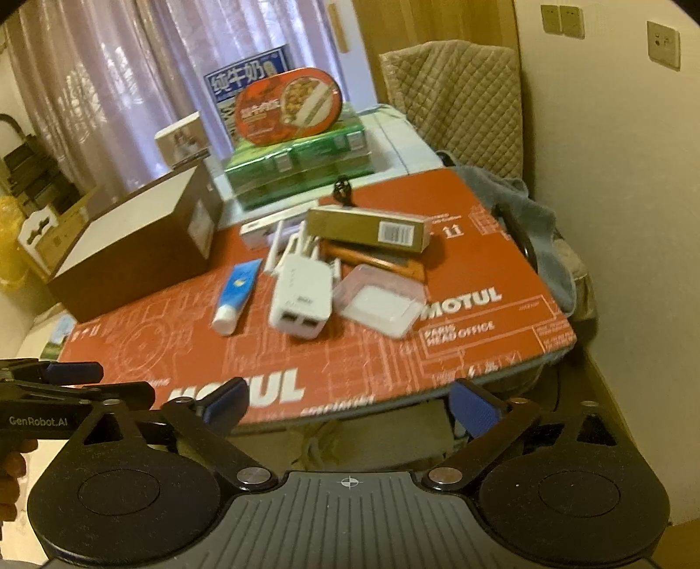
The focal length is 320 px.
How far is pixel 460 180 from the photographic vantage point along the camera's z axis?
0.50 metres

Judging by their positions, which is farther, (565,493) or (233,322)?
(233,322)

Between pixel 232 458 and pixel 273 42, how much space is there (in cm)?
177.5

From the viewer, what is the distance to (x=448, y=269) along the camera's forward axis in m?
0.37

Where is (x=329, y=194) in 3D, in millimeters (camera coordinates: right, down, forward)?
(-36, -191, 561)

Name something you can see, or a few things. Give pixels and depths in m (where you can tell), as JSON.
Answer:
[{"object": "gold carton", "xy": [367, 228], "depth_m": 0.367}, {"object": "clear plastic case", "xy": [378, 306]}, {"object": "white router", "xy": [299, 302], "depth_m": 0.320}]

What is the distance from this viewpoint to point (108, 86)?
114.1 centimetres

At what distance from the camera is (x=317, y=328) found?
32.7 centimetres

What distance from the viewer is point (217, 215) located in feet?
1.97

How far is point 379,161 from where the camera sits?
607 millimetres

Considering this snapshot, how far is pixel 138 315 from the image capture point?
461 millimetres

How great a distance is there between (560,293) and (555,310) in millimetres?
497

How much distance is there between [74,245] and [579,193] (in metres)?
1.31

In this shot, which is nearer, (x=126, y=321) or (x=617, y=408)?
(x=126, y=321)

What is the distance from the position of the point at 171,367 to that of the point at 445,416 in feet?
1.73

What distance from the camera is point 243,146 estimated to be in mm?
608

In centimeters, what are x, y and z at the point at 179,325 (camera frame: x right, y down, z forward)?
(-24.0, 3.2, 41.7)

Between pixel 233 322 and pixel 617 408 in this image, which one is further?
pixel 617 408
